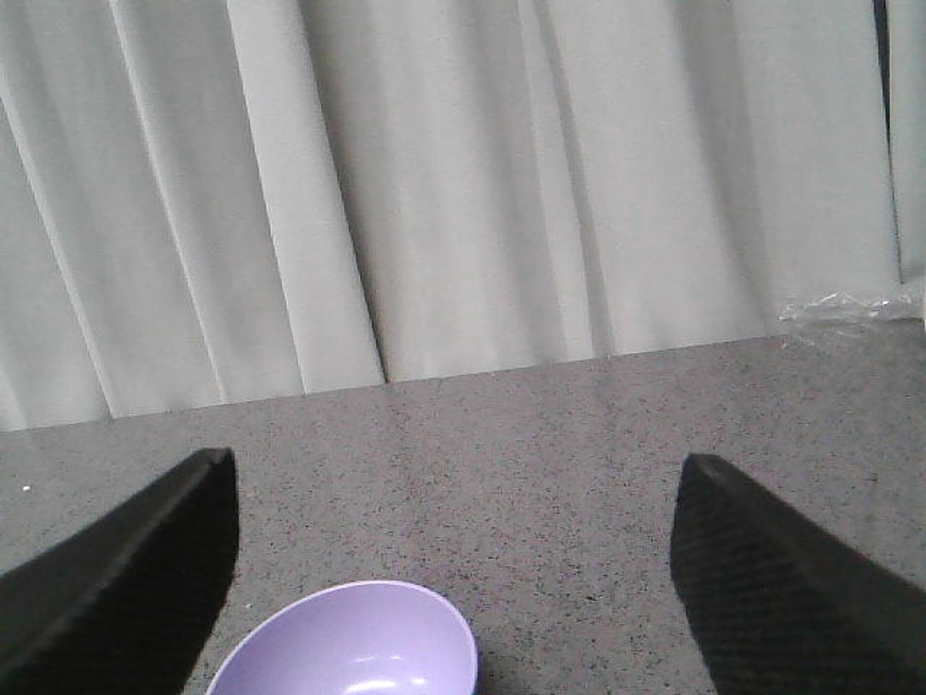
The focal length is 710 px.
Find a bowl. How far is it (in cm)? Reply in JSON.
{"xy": [349, 643], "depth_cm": 40.3}
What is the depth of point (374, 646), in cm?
40.3
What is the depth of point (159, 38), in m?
0.692
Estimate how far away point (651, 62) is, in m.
0.686
